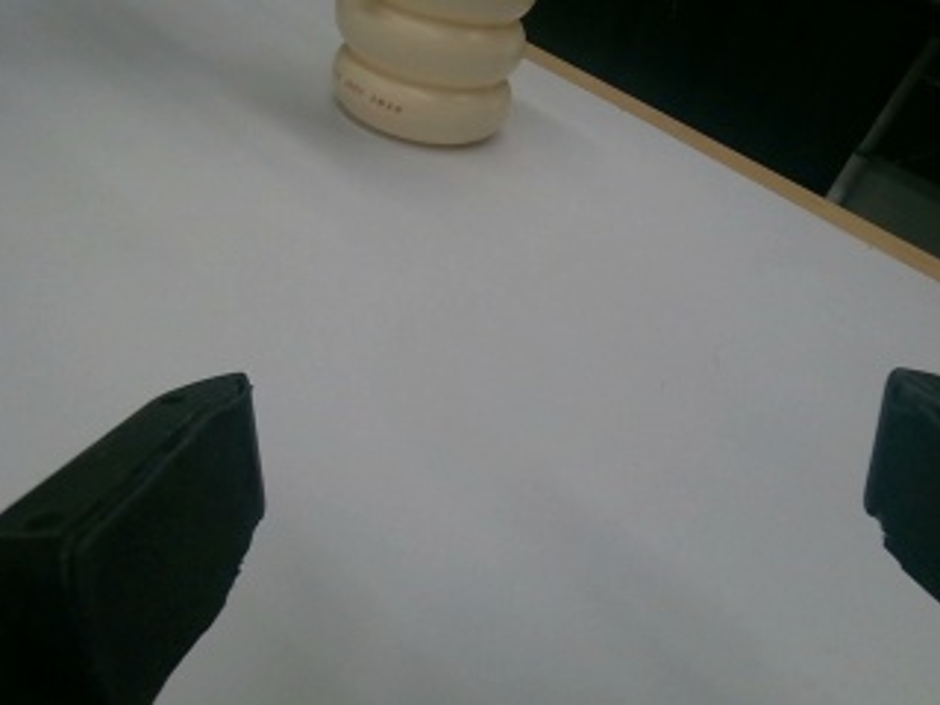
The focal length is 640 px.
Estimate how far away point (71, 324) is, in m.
0.201
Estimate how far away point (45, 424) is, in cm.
17.4
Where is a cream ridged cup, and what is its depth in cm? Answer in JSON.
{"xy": [427, 57], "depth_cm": 31.7}
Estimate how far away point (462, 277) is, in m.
0.271
